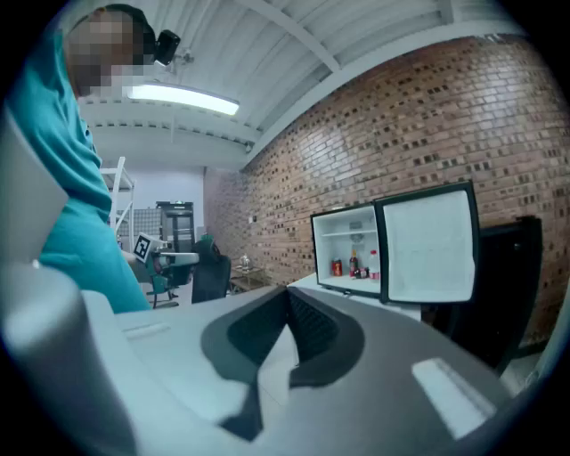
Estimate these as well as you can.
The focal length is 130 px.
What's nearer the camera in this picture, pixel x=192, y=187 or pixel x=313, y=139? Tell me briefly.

Should be pixel x=313, y=139.

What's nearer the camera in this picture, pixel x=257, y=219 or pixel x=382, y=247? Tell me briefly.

Should be pixel x=382, y=247.

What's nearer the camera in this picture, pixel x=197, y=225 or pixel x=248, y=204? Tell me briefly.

Should be pixel x=248, y=204.

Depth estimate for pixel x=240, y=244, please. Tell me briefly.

Somewhere near 2.60 m.

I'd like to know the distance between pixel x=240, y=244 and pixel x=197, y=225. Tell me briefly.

Around 3.55 m, point to point.

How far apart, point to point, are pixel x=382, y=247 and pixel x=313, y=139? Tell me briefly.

Approximately 1.18 m.

